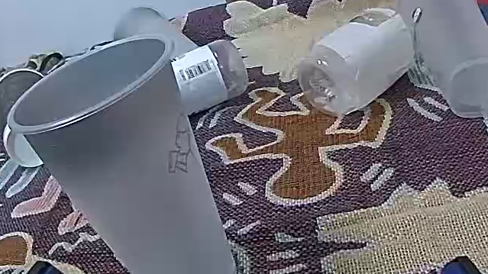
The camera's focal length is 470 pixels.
From the camera's view, is the claim 'the white bottle located at (361, 56) is not right of the frosted cup located at (106, 125)' mistaken?
yes

To slide the frosted cup located at (106, 125) toward the centre of the photo, which side of it should I push, right or left?
left

A sideways reach starts at the white label located at (200, 81) and ends at the white bottle located at (361, 56). Which image direction is that, right or left?
right

Sorting objects by depth in ascending order, with depth measured from the camera, which comes first, the white bottle located at (361, 56) or the frosted cup located at (106, 125)?
the frosted cup

